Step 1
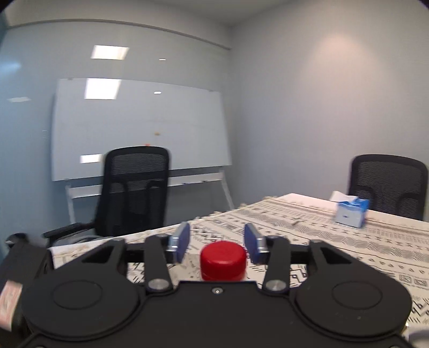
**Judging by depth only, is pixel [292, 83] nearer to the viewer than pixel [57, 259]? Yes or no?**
No.

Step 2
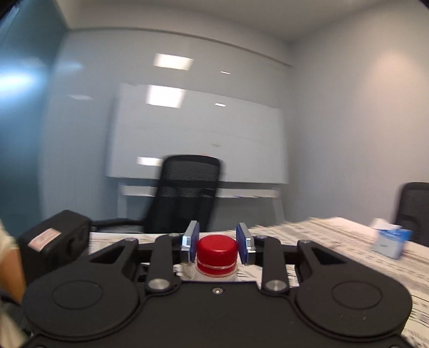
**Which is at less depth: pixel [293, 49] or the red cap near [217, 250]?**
The red cap near [217, 250].

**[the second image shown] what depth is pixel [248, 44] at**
Roughly 82.5 inches.

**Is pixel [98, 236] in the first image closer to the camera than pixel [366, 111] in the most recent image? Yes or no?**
Yes.

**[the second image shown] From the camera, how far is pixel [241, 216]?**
Roughly 83.4 inches.

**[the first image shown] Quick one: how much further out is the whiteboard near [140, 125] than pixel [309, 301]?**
Roughly 63.9 inches.

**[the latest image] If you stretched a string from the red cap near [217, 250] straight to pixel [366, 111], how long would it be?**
Roughly 76.8 inches.

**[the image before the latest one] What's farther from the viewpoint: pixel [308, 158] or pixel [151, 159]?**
Pixel [308, 158].

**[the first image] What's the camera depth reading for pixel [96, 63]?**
Roughly 55.9 inches.

